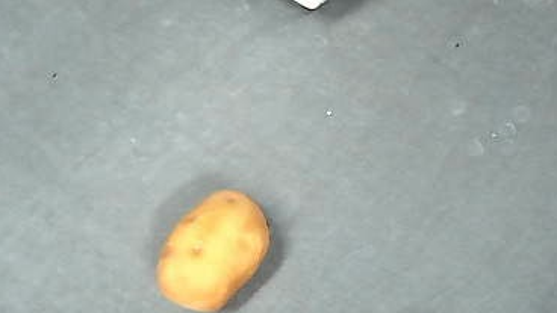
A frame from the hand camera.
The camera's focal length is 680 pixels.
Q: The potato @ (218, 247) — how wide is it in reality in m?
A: Best guess: 0.060 m.
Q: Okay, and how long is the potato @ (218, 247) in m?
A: It comes to about 0.087 m.
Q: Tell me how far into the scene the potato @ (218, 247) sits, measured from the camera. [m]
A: Roughly 0.446 m.
